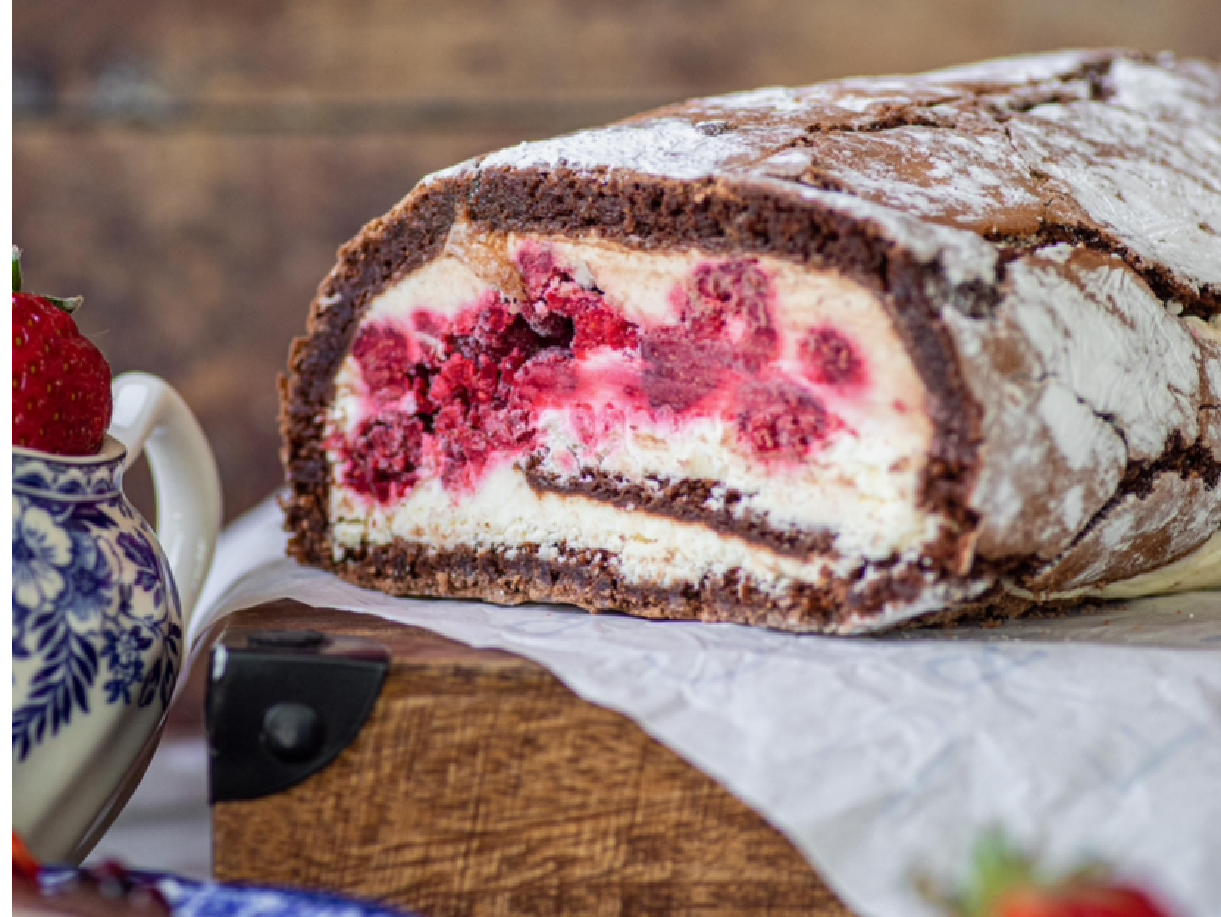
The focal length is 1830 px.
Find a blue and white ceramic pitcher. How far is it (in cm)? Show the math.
Position in the image: (102, 612)
Edge pixels: (53, 858), (146, 374)
Span in pixels = sqrt((146 - 53)^2 + (858 - 374)^2) = 493 px
True span ≈ 7.5 cm
Distance = focal length * true span / span in pixels = 1830 * 7.5 / 493 = 27.8 cm
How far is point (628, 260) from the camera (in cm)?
30.5
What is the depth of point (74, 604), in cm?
27.0
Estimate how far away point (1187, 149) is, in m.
0.362
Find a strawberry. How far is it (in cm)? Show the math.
Position in the image: (56, 376)
Edge pixels: (15, 246), (75, 454)
Span in pixels = sqrt((75 - 15)^2 + (454 - 246)^2) = 216 px
True span ≈ 3.4 cm
Distance = focal length * true span / span in pixels = 1830 * 3.4 / 216 = 28.8 cm
